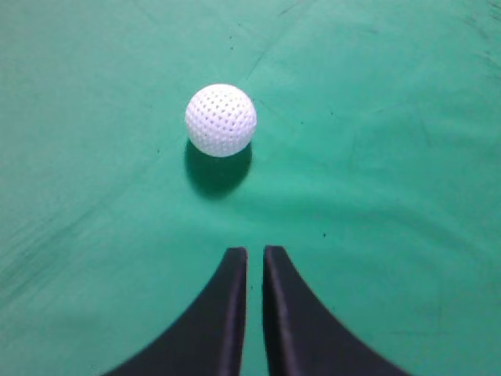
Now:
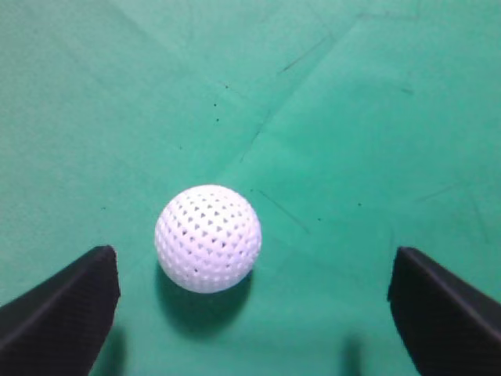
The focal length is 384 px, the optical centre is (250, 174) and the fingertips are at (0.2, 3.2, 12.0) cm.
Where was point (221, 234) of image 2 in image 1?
[228, 112]
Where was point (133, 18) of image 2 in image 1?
out of view
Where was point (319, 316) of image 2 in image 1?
[297, 188]
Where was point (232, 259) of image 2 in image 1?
[234, 126]
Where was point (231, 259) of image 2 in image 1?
[233, 126]
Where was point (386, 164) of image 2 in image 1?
[353, 85]
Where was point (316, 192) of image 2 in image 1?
[301, 103]
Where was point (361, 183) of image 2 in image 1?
[334, 98]
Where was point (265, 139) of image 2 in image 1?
[266, 63]
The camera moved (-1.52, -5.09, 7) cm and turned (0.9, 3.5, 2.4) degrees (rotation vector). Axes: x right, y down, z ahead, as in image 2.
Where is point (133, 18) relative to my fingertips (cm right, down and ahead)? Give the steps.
In image 1: out of view, so can't triangulate
Depth ≈ 17.9 cm
Right of the camera = (x - centre x) * depth / focal length = (133 - 250) * 17.9 / 384 = -5.5 cm
Down from the camera = (y - centre y) * depth / focal length = (18 - 174) * 17.9 / 384 = -7.3 cm
From the fingertips = (right, down, depth) - fingertips = (-5.5, -7.3, 17.9) - (0.2, 3.2, 12.0) = (-5.7, -10.5, 5.9) cm
Between the fingers? no
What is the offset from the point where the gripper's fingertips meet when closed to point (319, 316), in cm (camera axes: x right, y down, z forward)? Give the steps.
In image 1: (297, 188)
Lens distortion: small
Corrected for the turn = (297, 188) rotated by (-0.9, -3.5, -2.4) degrees = (274, 192)
Shift in y = 192 - 316 = -124 px
Pixels from centre = 192 - 174 = 18 px
Depth = (focal length * move down - pixels from centre * move ahead) / shift = (384 * (-5.09) - 18 * 7) / (-124) = (-1954.56 - 126) / (-124) = -2080.56 / (-124) = 16.8 cm
Right of the camera = (x - centre x) * depth / focal length = (319 - 250) * 16.8 / 384 = 3.0 cm
Down from the camera = (y - centre y) * depth / focal length = (316 - 174) * 16.8 / 384 = 6.2 cm
From the fingertips = (right, down, depth) - fingertips = (3.0, 6.2, 16.8) - (0.2, 3.2, 12.0) = (2.8, 3.0, 4.8) cm
Between the fingers? no
